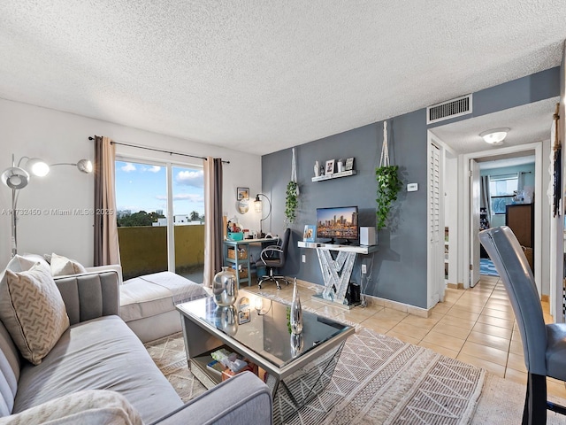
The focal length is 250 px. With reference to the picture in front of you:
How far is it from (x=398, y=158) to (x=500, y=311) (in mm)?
2239

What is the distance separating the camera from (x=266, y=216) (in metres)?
5.21

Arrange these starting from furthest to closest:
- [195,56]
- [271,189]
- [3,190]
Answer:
1. [271,189]
2. [3,190]
3. [195,56]

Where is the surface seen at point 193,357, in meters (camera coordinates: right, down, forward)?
(-0.69, 1.11, 1.93)

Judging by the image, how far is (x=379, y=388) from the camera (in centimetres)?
173

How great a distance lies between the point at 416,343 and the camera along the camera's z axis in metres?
2.35

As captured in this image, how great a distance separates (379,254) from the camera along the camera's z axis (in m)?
3.42

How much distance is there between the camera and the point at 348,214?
350 centimetres

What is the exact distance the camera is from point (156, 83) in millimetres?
2424

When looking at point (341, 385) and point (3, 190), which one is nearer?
point (341, 385)

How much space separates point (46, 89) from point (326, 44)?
9.16ft

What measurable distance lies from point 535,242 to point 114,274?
4969 mm

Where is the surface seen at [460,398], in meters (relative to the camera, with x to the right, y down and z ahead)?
(1.14, 1.20, 1.62)

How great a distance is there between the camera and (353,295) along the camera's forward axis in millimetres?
3414

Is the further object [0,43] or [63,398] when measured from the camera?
[0,43]

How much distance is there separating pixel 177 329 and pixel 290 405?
155 centimetres

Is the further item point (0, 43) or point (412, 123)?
point (412, 123)

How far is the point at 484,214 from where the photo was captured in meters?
6.79

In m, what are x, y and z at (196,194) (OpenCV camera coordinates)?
(-1.50, -0.32, 4.37)

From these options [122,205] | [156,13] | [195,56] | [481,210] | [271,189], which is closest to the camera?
[156,13]

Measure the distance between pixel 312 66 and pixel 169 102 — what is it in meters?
1.65

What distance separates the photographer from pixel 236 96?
107 inches

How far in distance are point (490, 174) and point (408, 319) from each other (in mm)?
6022
